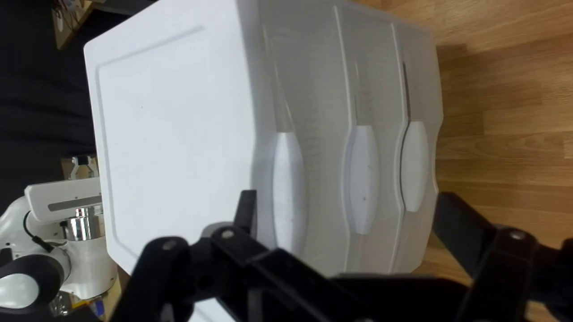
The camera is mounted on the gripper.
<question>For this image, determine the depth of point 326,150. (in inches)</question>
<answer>8.7 inches.</answer>
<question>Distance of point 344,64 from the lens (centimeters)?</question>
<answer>It's 23.6 centimeters away.</answer>
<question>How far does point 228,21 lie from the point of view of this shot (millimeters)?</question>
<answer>197 millimeters.</answer>
